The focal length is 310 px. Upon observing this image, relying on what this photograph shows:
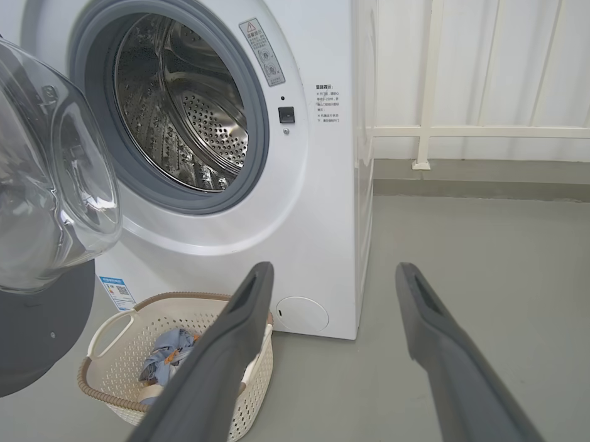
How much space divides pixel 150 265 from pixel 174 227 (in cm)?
11.0

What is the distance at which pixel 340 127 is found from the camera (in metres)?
0.390

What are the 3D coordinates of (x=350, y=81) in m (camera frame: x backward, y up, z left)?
(-0.361, 0.166, -0.065)

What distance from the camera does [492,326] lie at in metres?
0.604

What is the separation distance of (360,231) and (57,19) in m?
0.539

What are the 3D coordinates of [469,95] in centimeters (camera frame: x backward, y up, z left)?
(-104.8, 45.1, -62.4)

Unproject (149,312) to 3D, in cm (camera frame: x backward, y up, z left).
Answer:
(-60.6, -17.4, 27.5)

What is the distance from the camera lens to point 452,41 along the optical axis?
985 millimetres

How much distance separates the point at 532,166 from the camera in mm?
1090

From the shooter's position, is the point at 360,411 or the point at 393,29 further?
the point at 393,29

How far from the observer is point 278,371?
58.3cm

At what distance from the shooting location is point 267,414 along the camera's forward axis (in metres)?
0.515

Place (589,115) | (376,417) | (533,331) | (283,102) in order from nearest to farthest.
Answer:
(283,102) < (376,417) < (533,331) < (589,115)

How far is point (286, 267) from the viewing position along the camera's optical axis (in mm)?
537

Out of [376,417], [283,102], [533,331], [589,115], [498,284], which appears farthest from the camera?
[589,115]

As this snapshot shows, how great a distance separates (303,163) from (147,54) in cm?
42.4

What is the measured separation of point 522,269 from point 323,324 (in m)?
0.553

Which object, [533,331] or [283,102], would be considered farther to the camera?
[533,331]

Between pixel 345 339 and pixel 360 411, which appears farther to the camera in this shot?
pixel 345 339

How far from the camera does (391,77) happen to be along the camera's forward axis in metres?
1.086

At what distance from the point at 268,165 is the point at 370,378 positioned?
16.29 inches

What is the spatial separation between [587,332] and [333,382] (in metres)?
0.524

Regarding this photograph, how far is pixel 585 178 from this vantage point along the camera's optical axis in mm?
965
